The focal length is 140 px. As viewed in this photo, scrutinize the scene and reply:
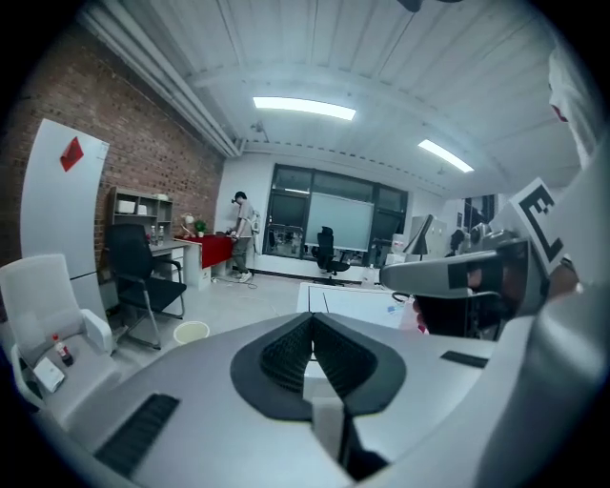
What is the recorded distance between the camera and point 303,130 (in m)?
2.197

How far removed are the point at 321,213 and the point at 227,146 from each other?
2412mm

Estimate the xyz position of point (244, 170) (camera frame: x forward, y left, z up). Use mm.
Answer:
(2806, 1363, 1614)

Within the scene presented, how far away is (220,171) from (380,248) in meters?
4.195

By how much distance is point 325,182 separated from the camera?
328.9cm

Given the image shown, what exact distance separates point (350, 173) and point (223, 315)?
12.015ft

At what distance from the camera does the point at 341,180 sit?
3.313m

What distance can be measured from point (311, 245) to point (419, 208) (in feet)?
9.670

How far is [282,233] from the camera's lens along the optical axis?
10.807ft

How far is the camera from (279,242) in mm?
3309

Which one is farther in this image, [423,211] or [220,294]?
[423,211]

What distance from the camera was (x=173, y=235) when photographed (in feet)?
5.639

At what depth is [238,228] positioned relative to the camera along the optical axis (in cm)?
231.8

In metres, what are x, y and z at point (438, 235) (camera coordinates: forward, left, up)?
(2.762, -3.156, 0.198)

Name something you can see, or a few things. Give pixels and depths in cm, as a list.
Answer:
- bin [192,332]: 86.7 cm
- person [245,234]: 242.0 cm

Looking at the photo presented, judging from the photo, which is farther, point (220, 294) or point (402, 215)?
point (402, 215)

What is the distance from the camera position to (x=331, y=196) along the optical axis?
10.845ft
